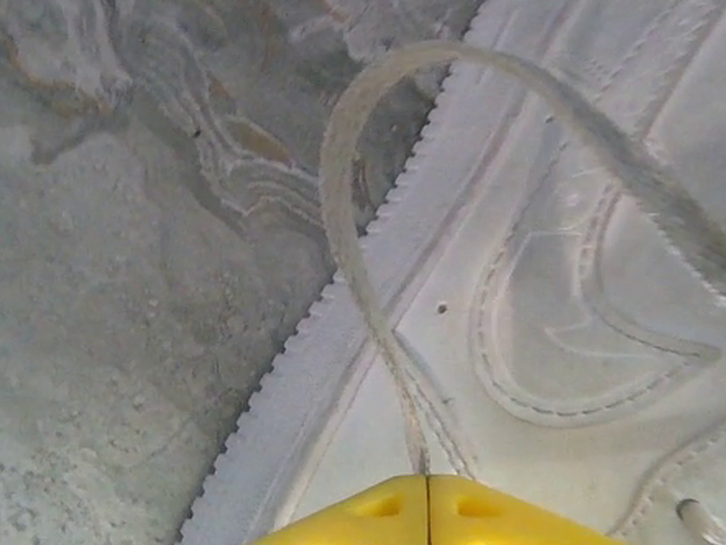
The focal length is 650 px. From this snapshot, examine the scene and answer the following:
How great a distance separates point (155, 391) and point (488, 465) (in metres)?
0.068

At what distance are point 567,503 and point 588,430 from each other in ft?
0.041

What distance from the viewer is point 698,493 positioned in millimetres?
96

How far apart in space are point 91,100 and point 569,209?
89 millimetres

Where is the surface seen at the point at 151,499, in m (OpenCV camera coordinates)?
(-0.043, 0.046, 0.134)

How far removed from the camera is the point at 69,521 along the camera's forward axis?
126 millimetres

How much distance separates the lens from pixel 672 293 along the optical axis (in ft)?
0.307

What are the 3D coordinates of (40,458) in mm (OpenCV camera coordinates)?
(-59, 34, 123)

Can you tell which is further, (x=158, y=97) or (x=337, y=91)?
(x=337, y=91)

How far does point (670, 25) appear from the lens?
10.9 cm

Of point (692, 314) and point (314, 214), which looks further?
point (314, 214)

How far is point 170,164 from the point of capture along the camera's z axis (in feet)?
0.432

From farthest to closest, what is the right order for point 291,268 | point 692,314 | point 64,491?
point 291,268, point 64,491, point 692,314

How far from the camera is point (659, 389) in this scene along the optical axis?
0.097 m

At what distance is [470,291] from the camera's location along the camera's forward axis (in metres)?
0.114

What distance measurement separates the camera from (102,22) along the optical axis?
12.4 cm

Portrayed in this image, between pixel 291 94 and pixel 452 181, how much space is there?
0.042 meters

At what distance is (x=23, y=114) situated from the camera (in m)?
0.118

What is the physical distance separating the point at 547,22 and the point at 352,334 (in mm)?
80

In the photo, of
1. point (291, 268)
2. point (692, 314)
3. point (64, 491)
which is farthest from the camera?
point (291, 268)

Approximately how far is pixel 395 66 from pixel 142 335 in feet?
0.275

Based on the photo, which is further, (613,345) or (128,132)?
(128,132)

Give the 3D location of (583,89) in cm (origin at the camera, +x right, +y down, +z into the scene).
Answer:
(4.1, -3.4, 11.7)
